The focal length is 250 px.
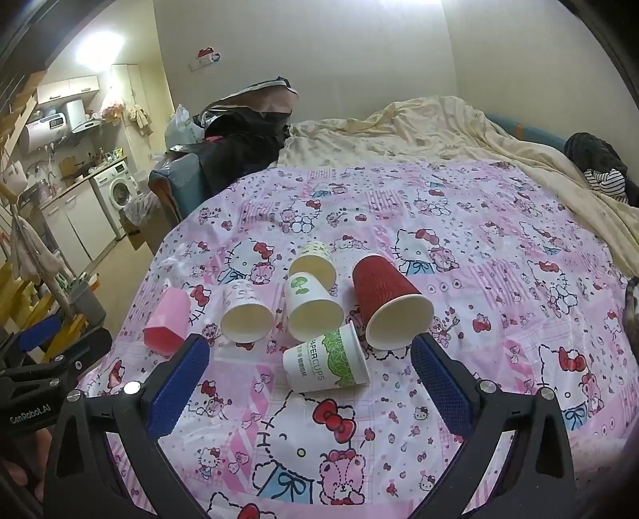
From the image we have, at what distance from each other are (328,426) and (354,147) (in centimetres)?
114.2

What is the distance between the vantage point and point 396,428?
0.20m

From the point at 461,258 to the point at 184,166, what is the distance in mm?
706

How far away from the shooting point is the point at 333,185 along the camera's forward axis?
715 mm

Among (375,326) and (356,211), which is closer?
(375,326)

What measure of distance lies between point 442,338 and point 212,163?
0.78 metres

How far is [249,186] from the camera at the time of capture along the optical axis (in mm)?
685

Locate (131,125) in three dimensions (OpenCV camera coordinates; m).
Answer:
(-2.180, -1.723, 2.065)

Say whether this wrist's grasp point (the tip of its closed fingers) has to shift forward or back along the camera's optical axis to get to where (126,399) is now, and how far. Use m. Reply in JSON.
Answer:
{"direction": "back", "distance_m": 0.074}

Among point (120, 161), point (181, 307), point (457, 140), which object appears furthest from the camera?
point (120, 161)

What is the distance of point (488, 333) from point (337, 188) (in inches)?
21.55

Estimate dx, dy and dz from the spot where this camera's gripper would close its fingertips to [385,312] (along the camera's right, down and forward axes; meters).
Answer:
(0.081, 0.014, 0.122)

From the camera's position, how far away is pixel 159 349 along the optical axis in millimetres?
290

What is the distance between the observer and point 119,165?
81.42 inches

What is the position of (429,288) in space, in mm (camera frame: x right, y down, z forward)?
(187, 35, 348)

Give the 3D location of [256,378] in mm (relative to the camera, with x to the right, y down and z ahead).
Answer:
(-66, 141, 278)

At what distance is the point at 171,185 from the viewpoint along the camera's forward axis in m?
0.53

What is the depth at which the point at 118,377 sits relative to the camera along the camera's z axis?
26.2cm

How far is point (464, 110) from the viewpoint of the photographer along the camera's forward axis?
1.01 meters

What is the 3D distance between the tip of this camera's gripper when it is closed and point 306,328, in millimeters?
175

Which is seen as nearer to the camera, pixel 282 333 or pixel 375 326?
pixel 375 326

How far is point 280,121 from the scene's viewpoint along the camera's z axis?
3.627ft

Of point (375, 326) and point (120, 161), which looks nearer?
point (375, 326)

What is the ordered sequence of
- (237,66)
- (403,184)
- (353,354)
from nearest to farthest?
(353,354)
(403,184)
(237,66)

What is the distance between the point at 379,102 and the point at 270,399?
5.766 ft

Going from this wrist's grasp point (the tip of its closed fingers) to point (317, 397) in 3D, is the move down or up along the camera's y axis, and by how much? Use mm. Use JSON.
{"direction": "down", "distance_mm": 112}

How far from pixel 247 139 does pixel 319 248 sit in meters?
0.96
